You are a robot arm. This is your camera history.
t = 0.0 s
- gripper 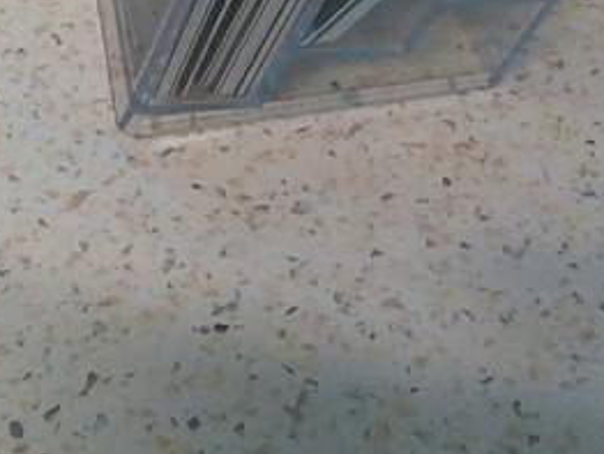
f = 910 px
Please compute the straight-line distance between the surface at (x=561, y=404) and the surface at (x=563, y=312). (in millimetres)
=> ~21 mm
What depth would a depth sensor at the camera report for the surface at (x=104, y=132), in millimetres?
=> ~211 mm
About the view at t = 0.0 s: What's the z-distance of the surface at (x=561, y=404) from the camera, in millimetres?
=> ~185 mm
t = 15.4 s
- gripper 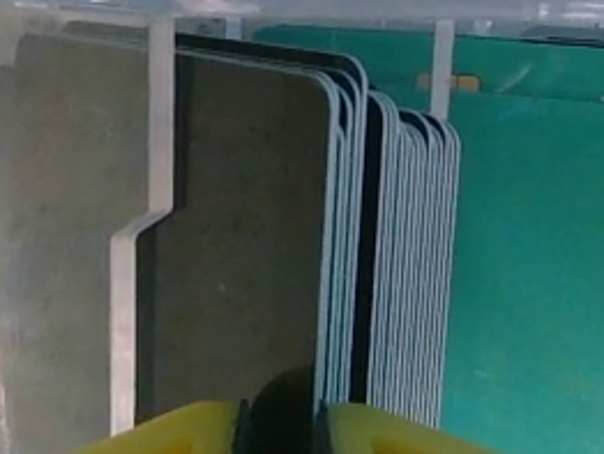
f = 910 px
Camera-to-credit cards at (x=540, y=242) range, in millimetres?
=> ~105 mm
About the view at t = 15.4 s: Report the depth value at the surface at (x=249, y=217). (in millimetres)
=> ~88 mm
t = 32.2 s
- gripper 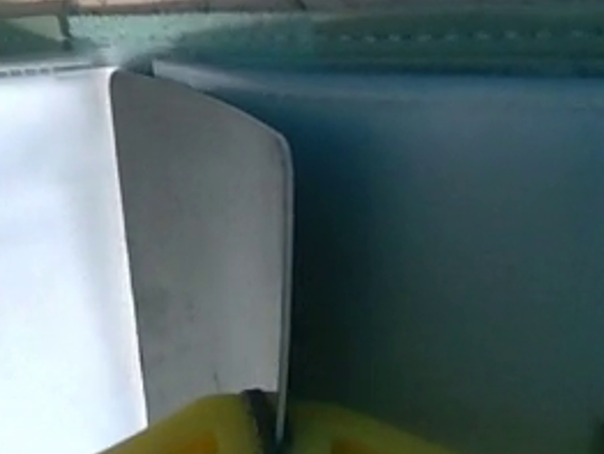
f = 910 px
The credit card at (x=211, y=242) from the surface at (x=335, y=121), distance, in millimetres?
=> ~25 mm
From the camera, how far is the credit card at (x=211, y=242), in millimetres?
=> ~115 mm
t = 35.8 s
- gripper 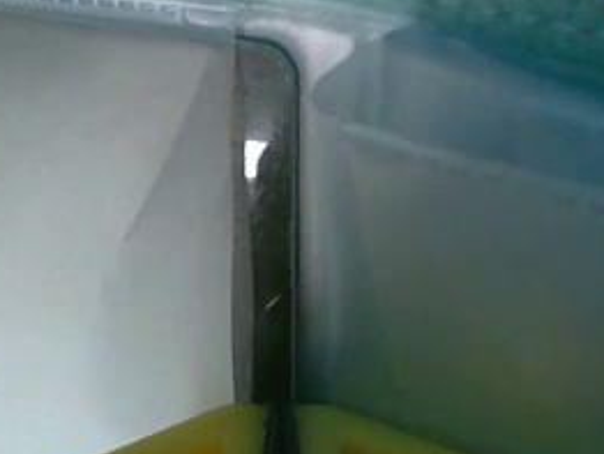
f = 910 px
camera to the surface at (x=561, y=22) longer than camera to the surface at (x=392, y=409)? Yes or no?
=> no
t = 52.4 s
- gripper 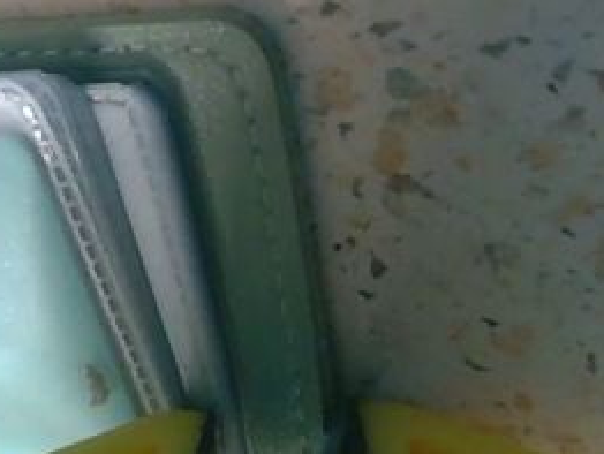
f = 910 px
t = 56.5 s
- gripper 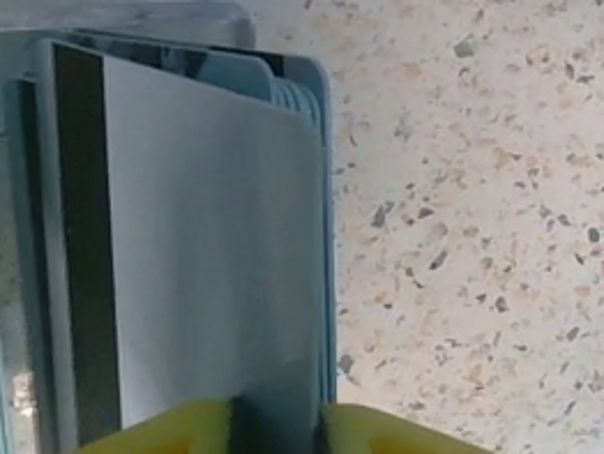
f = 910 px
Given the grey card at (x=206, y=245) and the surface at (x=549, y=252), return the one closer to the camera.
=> the grey card at (x=206, y=245)
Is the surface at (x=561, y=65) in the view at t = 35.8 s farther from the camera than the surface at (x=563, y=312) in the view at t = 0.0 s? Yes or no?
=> no
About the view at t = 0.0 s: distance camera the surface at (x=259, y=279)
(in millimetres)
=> ~194 mm
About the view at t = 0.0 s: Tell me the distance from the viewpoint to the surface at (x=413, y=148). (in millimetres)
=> ~216 mm
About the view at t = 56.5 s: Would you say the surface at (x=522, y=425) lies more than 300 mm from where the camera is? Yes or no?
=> no
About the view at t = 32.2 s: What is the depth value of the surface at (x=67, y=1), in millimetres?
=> ~122 mm
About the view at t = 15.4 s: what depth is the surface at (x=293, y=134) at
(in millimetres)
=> ~83 mm
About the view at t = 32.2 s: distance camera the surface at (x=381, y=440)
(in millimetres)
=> ~82 mm
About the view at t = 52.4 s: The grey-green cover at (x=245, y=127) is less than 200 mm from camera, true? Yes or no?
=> yes
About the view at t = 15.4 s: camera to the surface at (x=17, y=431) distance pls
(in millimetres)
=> ~140 mm
